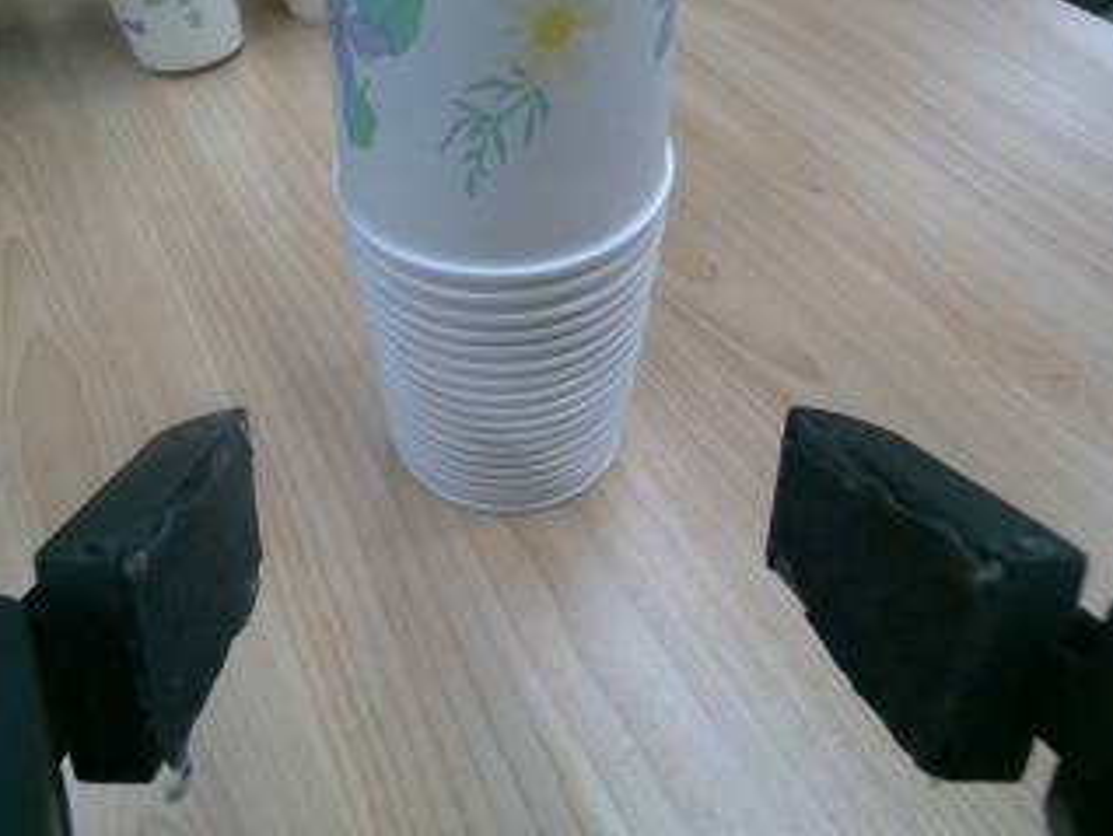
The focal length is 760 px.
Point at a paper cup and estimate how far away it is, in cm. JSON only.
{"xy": [183, 40], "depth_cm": 35.0}
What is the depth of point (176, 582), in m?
0.073
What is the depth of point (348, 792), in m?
0.180
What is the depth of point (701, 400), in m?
0.238
